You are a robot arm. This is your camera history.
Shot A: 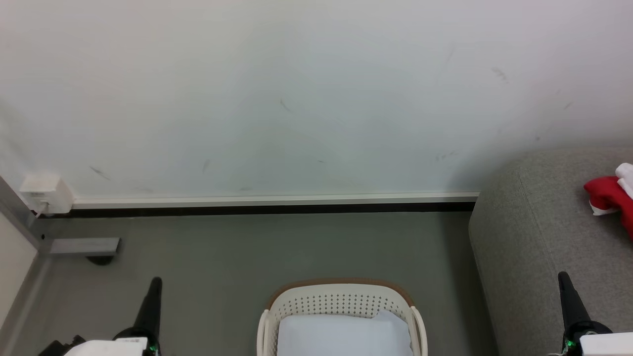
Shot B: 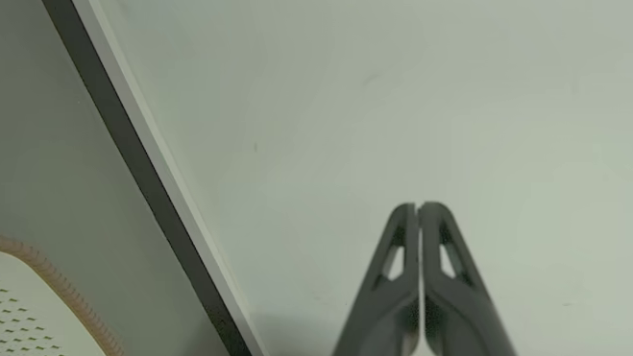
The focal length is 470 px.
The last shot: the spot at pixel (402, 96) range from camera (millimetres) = 572
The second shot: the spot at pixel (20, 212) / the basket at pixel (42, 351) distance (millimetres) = 171
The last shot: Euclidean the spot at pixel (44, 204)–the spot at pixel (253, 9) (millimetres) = 334
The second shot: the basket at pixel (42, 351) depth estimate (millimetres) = 485
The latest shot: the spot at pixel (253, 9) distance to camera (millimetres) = 568
